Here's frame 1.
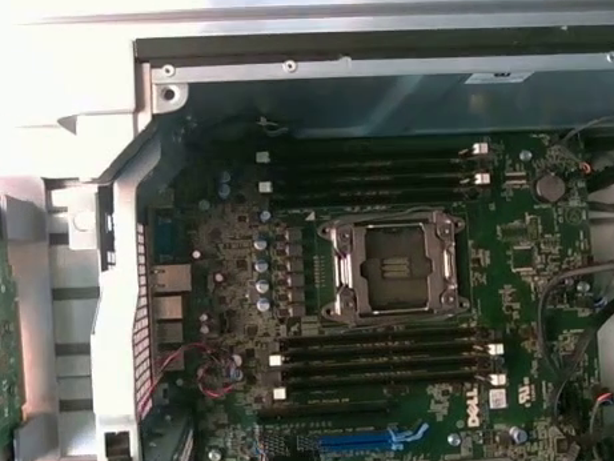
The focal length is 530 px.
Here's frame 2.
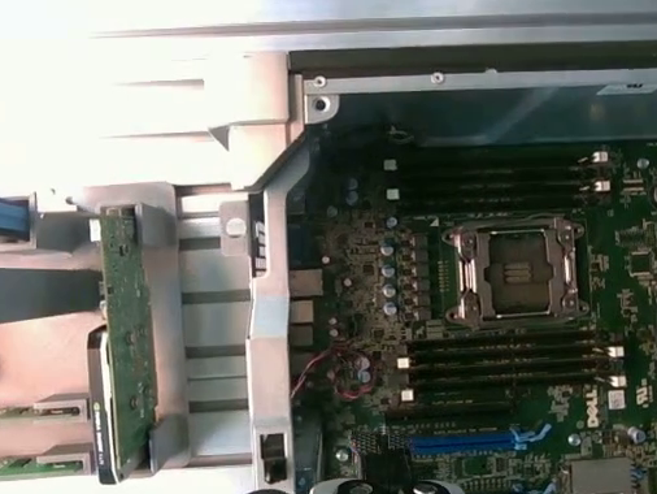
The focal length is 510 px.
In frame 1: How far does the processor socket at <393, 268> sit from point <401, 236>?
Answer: Roughly 2.3 centimeters.
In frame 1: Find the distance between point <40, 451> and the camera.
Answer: Approximately 33.5 centimeters.
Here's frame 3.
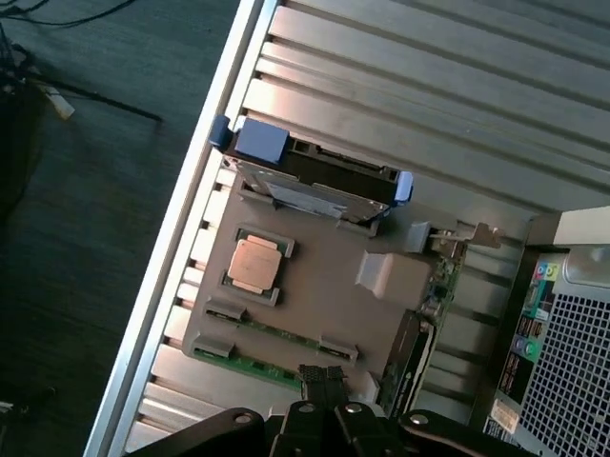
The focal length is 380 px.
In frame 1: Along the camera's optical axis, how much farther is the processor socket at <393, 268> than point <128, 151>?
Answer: Something like 15.0 centimeters.
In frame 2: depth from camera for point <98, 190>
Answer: Looks like 38.5 centimeters.
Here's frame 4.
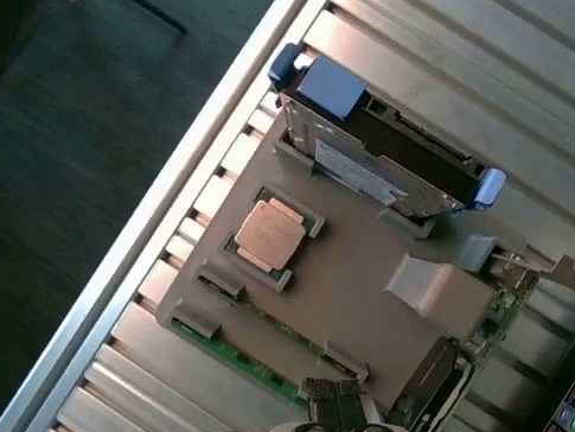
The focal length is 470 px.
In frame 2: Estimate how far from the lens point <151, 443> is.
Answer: It's 33.5 centimeters away.
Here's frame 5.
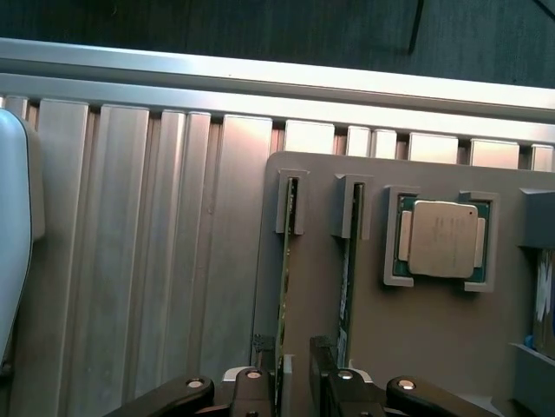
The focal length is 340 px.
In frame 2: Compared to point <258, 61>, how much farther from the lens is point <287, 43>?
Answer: Roughly 17.7 centimeters farther from the camera.
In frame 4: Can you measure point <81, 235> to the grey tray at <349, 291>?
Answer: Roughly 106.8 centimeters in a straight line.
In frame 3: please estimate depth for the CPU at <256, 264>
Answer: The CPU at <256, 264> sits about 34.7 centimeters away.
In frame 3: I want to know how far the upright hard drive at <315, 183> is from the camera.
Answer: I'd estimate 21.5 centimeters.
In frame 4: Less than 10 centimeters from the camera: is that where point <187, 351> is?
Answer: No.
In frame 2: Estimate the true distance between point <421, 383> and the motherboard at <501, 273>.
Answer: 9.6 centimeters
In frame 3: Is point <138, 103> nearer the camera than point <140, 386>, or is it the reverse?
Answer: Point <140, 386>, it seems.
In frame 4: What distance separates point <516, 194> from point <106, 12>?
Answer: Around 126.7 centimeters, point to point.
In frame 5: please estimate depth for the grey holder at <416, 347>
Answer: Close to 20.7 centimeters.
